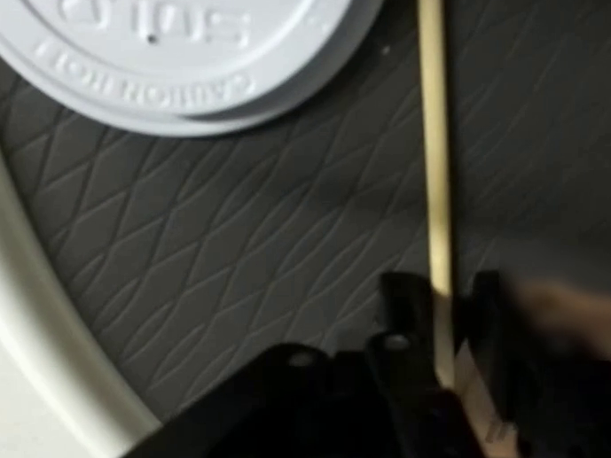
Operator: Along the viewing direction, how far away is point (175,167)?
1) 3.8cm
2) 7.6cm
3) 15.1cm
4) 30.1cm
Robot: 3
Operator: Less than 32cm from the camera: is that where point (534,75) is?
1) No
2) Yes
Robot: 2
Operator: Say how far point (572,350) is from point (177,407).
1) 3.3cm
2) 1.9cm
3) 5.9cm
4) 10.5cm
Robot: 4
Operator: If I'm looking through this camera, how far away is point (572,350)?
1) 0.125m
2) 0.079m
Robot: 1
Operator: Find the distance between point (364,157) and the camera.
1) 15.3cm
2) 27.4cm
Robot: 1
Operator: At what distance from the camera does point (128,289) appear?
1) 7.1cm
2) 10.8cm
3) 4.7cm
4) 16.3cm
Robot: 4
